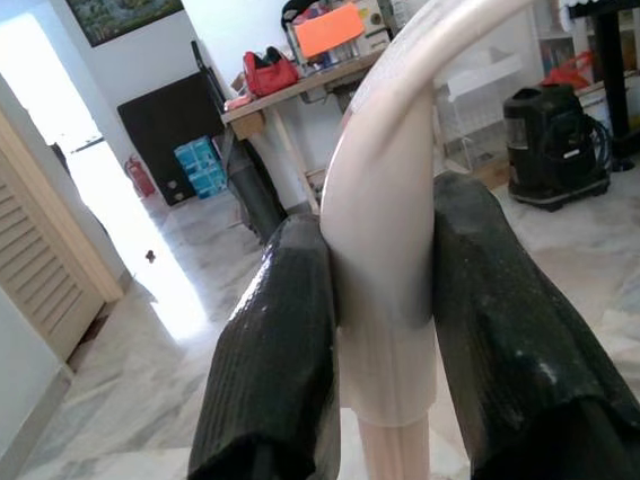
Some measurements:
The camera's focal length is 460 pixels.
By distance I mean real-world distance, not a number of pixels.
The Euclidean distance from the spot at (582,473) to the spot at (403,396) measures 4 cm.
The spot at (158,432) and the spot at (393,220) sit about 142 cm from each other.
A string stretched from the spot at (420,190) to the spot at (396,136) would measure 1 cm.
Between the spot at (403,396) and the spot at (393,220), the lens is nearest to the spot at (393,220).
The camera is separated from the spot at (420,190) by 7 cm.
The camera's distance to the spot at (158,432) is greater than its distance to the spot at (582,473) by 122 cm.
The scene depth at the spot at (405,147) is 7 cm.
